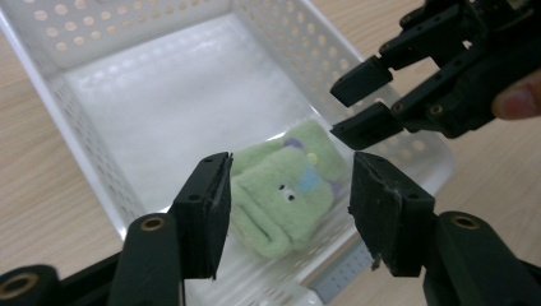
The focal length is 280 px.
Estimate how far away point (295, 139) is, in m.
0.231
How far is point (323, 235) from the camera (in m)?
0.235
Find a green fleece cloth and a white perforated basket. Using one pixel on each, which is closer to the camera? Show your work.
Green fleece cloth: pixel (290, 168), depth ~ 20.8 cm
White perforated basket: pixel (175, 79), depth ~ 27.9 cm
Compare the depths: 20.8 < 27.9
Answer: green fleece cloth
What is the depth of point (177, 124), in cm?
26.1
